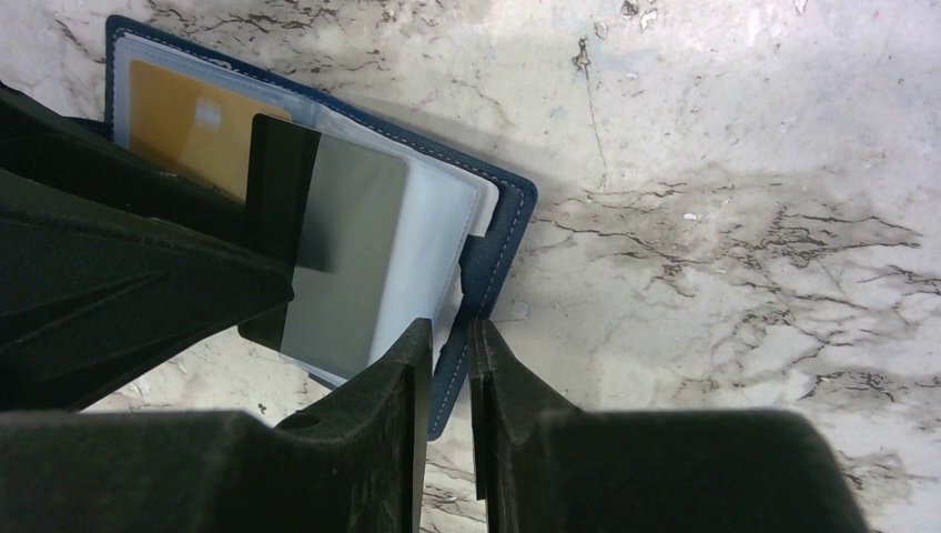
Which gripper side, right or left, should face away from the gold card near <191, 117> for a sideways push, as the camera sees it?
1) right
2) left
1
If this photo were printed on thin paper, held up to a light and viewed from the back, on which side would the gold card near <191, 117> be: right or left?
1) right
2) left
1
